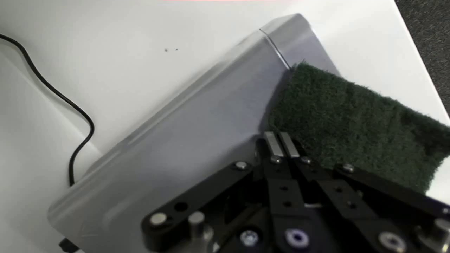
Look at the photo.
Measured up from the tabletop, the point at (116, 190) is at 25.4 centimeters.
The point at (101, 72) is 0.0 centimeters above the tabletop.
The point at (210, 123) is 25.4 centimeters above the tabletop.
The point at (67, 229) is 25.5 centimeters above the tabletop.
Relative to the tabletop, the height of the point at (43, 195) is 13.9 centimeters.
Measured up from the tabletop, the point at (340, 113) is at 25.8 centimeters.
